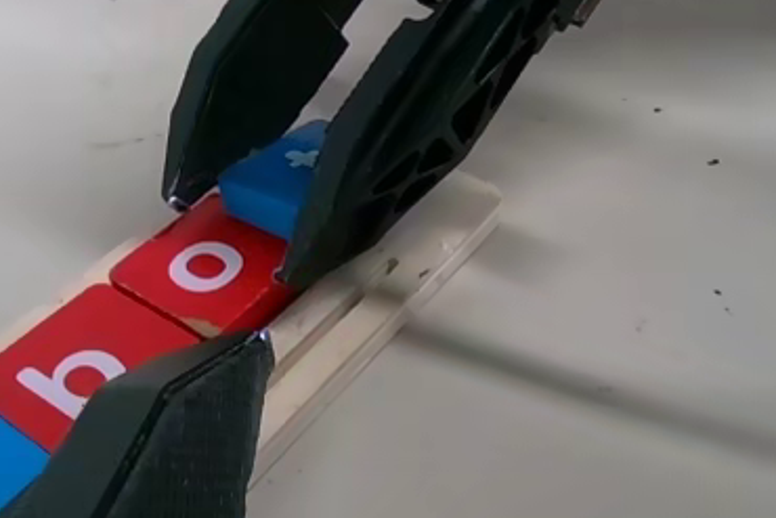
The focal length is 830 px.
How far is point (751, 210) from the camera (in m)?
0.20
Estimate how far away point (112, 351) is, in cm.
15.1
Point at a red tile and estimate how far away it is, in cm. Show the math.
Position in the image: (40, 380)
Edge pixels: (4, 417), (148, 308)
Apparent span = √((148 − 4)² + (417 − 308)²) = 181 px
Physical span ≈ 3.1 cm
Distance from the camera = focal length × physical span ÷ apparent span = 830 × 3.1 ÷ 181 = 14.2 cm
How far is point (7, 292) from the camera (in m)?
0.18
